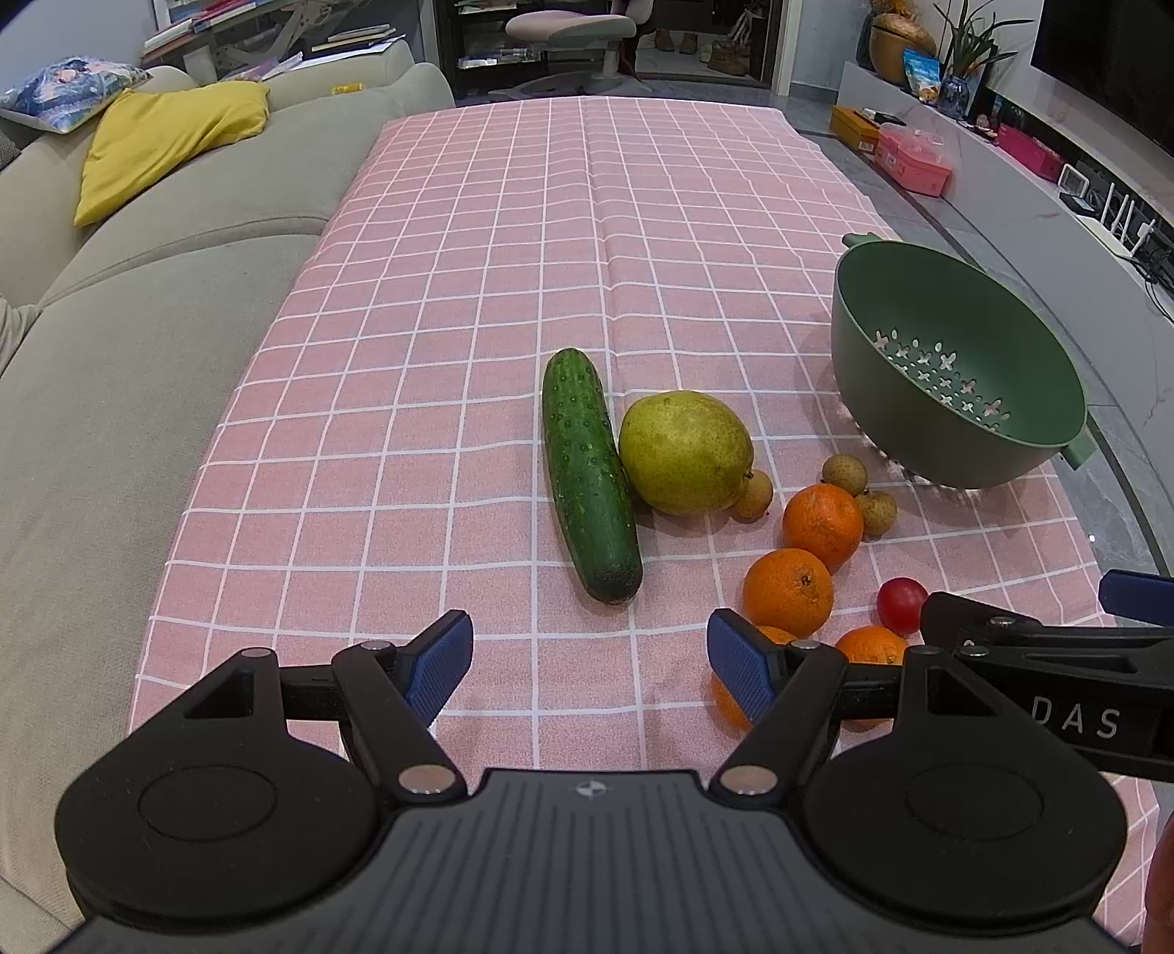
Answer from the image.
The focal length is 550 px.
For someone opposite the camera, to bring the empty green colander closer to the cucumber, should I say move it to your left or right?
right
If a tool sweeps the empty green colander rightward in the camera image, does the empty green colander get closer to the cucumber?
no
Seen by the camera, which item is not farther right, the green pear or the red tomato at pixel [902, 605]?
the green pear
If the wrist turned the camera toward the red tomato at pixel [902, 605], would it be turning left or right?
right
